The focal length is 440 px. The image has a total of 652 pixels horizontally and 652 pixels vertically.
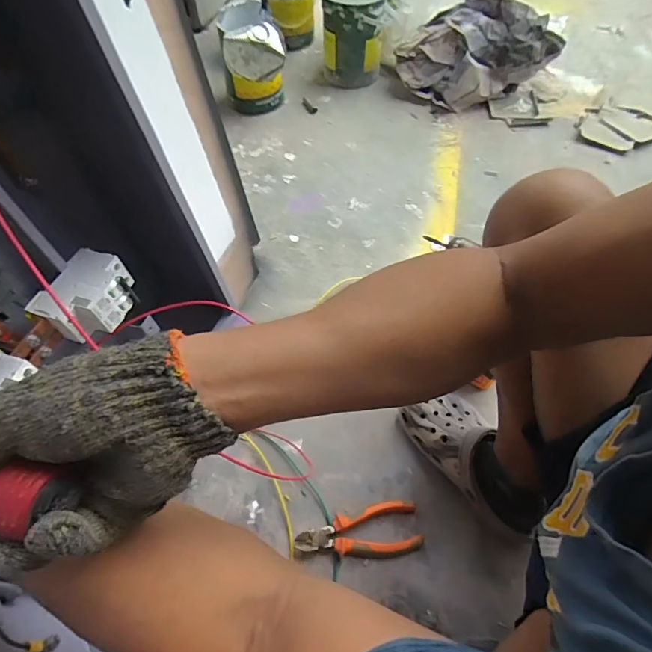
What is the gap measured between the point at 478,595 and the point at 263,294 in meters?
0.628

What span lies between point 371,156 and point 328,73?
36.9 cm

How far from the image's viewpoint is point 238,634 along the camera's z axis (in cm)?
22.7

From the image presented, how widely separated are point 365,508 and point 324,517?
2.48 inches

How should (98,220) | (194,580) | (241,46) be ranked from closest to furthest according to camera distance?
(194,580), (98,220), (241,46)

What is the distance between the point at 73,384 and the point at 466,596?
58.9 centimetres

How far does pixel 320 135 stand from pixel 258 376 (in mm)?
1097

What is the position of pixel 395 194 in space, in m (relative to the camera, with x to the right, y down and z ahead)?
(0.165, -0.306, 1.063)

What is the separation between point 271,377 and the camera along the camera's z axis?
23.4 cm

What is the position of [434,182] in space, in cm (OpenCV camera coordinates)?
(26.4, -34.5, 109.4)

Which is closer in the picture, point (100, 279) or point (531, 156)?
point (100, 279)

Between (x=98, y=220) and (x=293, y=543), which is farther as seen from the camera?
(x=293, y=543)

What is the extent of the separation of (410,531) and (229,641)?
442 millimetres

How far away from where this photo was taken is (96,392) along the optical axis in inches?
7.78

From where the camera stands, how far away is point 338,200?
1051 mm

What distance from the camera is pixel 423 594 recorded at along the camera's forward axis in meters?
0.565

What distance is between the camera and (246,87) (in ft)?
3.872

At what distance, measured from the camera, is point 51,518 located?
19.0 cm

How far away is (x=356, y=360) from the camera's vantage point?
24.9cm

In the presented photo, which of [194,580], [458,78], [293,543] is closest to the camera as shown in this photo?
[194,580]

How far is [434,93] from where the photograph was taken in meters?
1.257

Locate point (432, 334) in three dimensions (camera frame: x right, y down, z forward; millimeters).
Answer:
(64, 6, 263)
